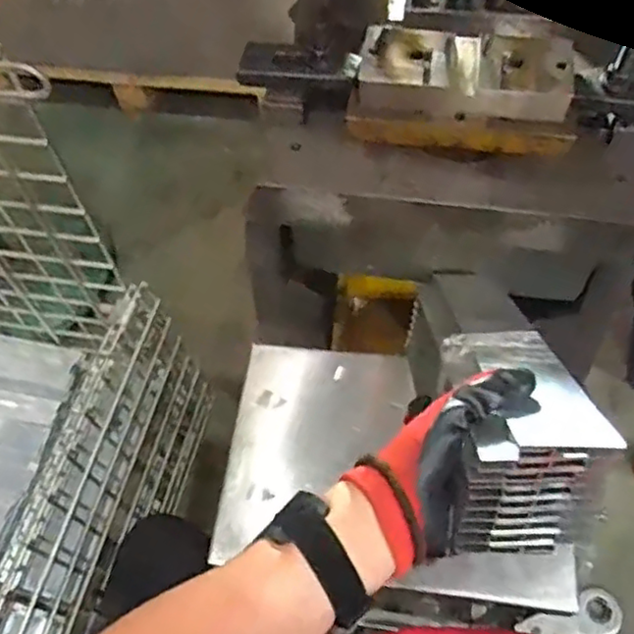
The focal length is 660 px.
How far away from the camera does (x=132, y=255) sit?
1.47m

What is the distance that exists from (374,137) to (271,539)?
0.40 meters

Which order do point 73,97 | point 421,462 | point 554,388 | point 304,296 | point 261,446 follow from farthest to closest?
point 73,97 > point 304,296 > point 261,446 > point 554,388 > point 421,462

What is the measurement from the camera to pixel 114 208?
1504 millimetres

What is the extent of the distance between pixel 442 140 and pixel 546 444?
338 mm

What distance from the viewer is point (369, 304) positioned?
1.24 meters

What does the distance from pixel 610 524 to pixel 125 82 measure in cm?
138.0

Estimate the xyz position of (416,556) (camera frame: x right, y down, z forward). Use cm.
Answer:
(5.8, 13.9, 38.1)

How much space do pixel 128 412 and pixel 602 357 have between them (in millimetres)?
969

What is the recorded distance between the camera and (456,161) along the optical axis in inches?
24.73

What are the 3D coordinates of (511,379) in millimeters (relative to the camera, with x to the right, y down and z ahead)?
(125, 40, 424)

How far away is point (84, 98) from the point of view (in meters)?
1.55

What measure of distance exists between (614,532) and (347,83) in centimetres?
92.8

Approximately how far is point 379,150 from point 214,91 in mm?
1063

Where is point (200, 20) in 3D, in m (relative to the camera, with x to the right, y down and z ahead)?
(-0.285, -0.726, 1.614)

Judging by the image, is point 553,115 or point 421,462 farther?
point 553,115

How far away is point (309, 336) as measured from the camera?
939 millimetres

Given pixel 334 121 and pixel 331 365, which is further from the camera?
pixel 331 365

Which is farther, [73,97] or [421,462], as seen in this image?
[73,97]

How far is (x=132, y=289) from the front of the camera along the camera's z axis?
80.8cm

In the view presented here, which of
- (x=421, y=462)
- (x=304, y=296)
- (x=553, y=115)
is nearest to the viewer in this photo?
(x=421, y=462)

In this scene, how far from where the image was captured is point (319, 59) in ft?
2.05

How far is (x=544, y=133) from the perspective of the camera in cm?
60.6
